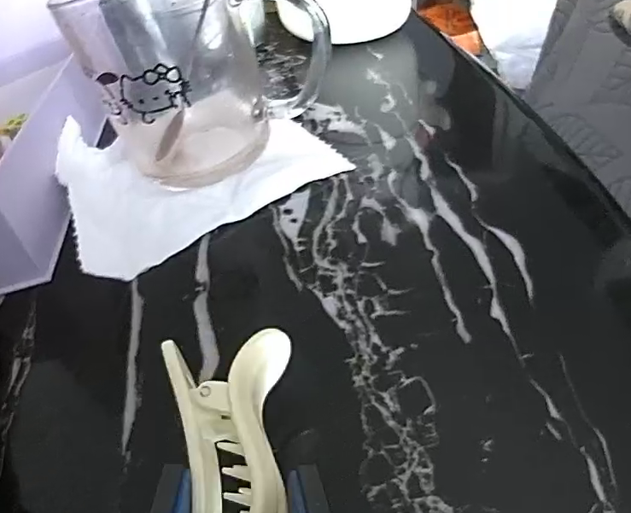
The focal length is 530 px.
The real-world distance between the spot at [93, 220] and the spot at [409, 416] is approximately 16.3 cm.
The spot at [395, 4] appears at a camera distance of 33.7 cm.
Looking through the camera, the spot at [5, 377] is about 18.4 cm away.
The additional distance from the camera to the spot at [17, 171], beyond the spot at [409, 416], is 6.1 cm.
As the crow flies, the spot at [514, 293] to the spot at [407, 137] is 10.9 cm.
